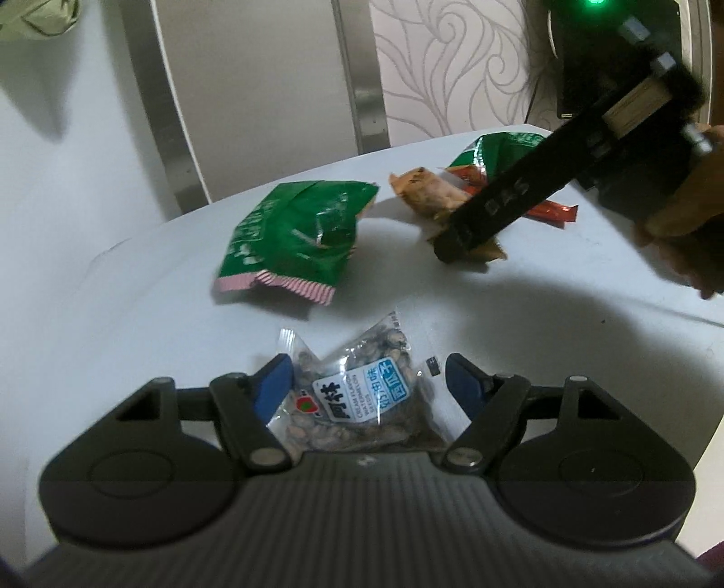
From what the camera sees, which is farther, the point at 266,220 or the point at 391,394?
the point at 266,220

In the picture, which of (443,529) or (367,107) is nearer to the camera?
(443,529)

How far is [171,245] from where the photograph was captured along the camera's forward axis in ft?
1.173

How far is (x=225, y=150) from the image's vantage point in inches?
18.99

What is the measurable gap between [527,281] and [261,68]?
47.6cm

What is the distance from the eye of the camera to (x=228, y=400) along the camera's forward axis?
82 millimetres

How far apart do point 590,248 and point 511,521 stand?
0.272 metres

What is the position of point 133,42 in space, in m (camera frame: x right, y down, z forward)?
(-0.347, -0.353, 0.312)

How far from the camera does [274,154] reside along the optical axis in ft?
1.693

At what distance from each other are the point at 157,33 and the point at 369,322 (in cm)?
51.4

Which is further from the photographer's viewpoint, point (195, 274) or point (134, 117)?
point (134, 117)

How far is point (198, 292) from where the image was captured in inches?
10.68

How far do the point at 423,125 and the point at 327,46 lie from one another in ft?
0.882

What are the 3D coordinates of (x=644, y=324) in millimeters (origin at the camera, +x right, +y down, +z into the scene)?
(190, 31, 170)

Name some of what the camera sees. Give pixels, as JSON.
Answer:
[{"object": "clear crinkly seed packet", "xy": [358, 398]}]

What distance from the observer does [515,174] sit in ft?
0.476

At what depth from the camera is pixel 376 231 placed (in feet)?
1.000

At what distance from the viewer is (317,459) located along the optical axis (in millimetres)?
59
